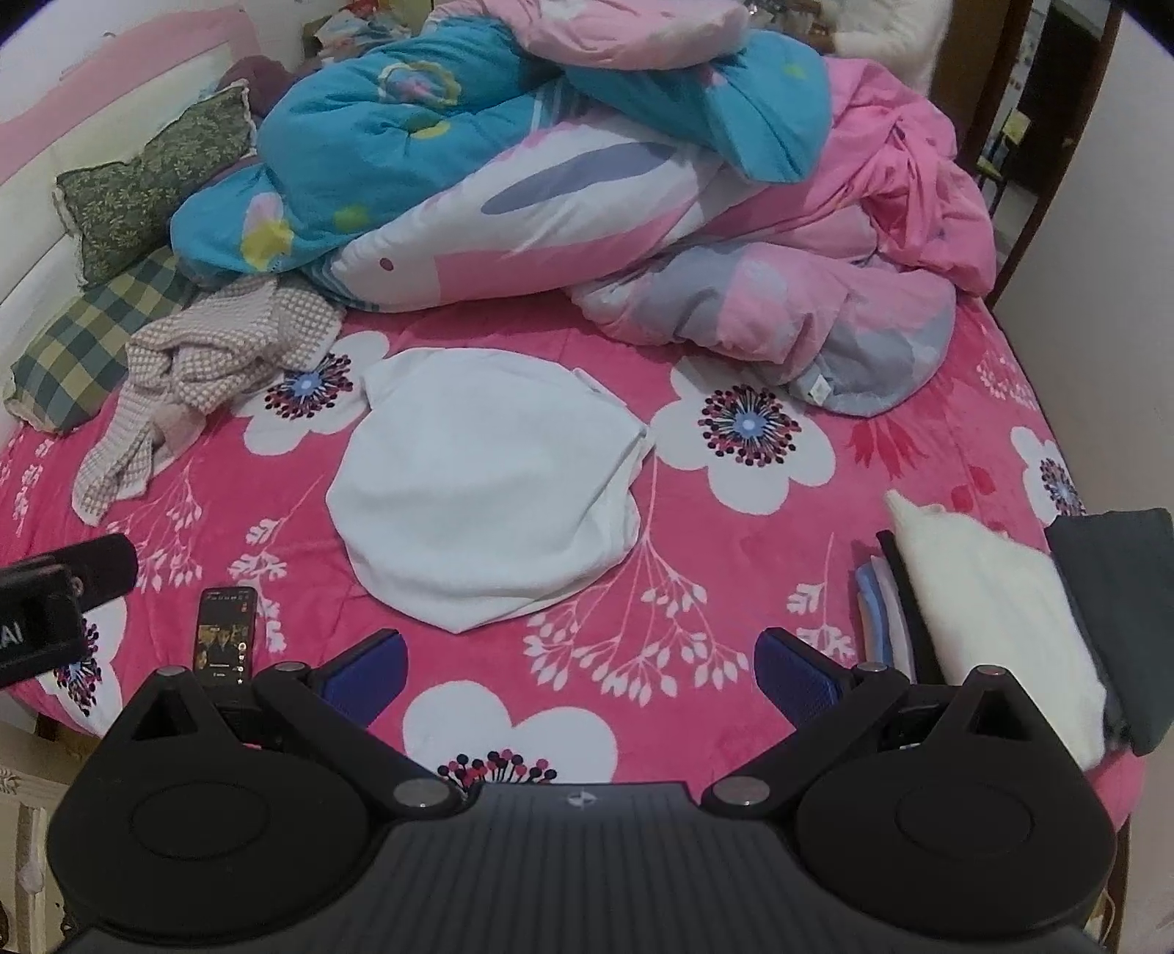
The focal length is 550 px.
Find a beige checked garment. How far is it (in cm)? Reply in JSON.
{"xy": [199, 368], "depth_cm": 55.5}
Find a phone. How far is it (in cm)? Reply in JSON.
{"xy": [224, 635], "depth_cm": 46.4}
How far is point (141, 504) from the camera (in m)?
0.54
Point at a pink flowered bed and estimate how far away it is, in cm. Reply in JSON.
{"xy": [734, 558], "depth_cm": 55.3}
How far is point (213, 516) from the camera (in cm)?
53.9
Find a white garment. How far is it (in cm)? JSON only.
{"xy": [485, 485], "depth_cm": 51.4}
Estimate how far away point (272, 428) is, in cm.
61.1
